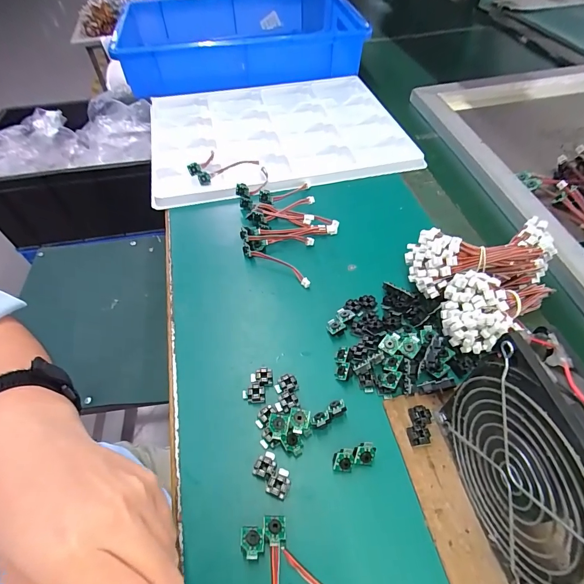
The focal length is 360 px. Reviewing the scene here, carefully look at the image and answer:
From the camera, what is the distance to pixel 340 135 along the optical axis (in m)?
0.57

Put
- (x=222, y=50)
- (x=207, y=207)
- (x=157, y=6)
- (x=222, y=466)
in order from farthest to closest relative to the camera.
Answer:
(x=157, y=6) > (x=222, y=50) > (x=207, y=207) > (x=222, y=466)

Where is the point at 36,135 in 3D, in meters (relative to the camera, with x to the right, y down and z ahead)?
(-0.669, -0.407, 0.967)

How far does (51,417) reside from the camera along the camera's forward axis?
0.676ft

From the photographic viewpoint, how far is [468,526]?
0.23 metres

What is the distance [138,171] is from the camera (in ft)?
3.09

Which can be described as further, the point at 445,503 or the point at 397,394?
the point at 397,394

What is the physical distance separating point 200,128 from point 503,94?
1.723 feet

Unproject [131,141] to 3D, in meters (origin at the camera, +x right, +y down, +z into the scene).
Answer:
(-0.470, -0.438, 1.081)

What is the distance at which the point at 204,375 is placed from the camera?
30.8cm

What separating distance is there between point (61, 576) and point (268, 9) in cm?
97.2

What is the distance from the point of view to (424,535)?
224 mm

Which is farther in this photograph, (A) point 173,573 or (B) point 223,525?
(B) point 223,525

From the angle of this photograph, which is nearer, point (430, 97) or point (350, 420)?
point (350, 420)

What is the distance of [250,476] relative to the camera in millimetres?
251

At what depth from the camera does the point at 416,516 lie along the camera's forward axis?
9.10 inches

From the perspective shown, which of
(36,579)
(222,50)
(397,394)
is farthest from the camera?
(222,50)

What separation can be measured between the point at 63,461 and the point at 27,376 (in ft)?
0.27

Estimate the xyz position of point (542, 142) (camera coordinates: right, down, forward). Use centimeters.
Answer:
(39.8, -23.5, 58.8)

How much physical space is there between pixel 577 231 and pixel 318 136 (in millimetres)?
369

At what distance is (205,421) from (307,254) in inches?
8.18

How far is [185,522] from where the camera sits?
9.14 inches

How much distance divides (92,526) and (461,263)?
1.054ft
